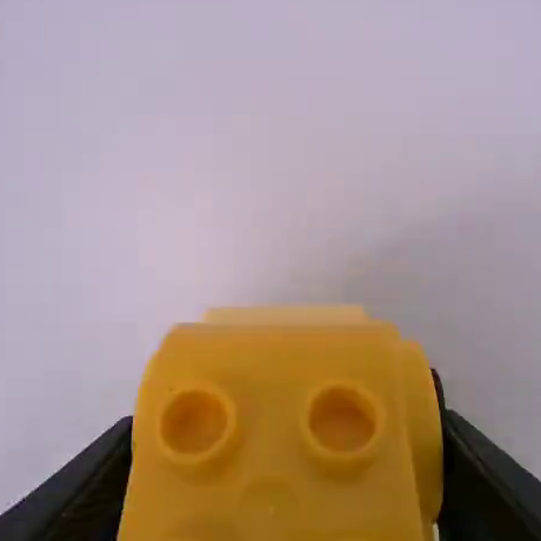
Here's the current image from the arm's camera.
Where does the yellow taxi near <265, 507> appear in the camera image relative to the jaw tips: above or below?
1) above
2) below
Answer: 2) below
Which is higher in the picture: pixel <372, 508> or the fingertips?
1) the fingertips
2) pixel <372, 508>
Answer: 1) the fingertips
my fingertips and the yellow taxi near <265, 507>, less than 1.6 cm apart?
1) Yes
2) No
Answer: 2) No
